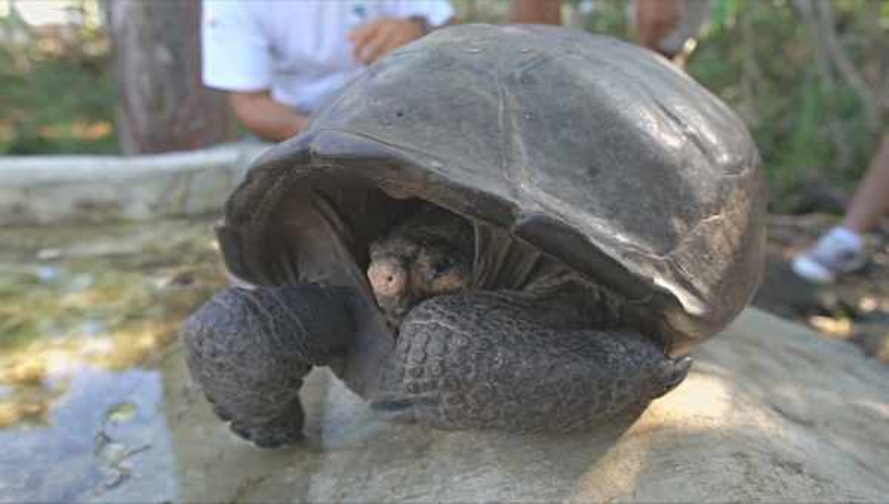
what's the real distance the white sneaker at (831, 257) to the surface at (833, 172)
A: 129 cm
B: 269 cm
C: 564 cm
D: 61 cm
A

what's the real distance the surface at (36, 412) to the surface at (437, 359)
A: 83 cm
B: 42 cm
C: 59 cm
A

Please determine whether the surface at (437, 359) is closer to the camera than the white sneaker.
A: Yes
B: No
A

